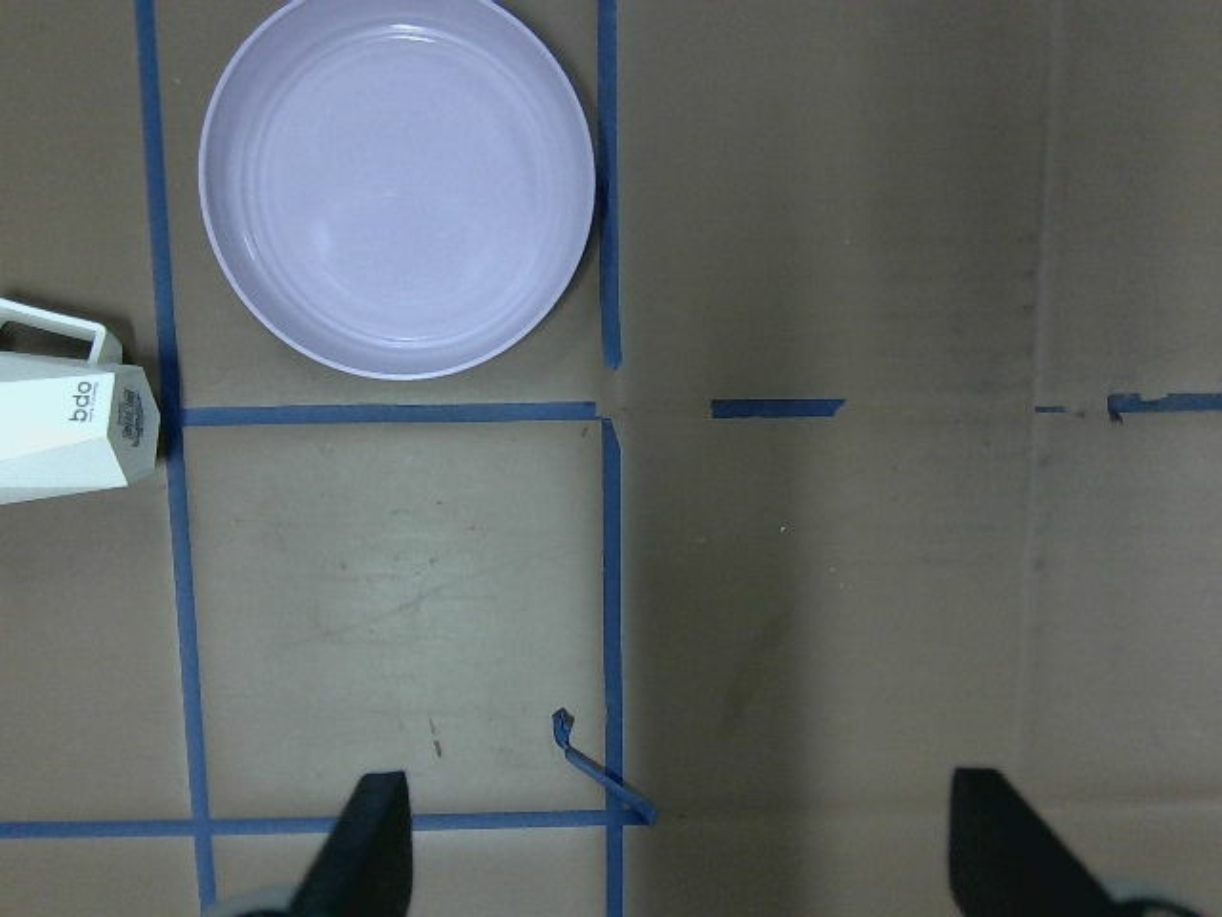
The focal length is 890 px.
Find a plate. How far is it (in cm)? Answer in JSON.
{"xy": [396, 161], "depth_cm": 46.4}
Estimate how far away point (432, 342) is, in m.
0.47
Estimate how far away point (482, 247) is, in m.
0.47
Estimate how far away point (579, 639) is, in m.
0.51
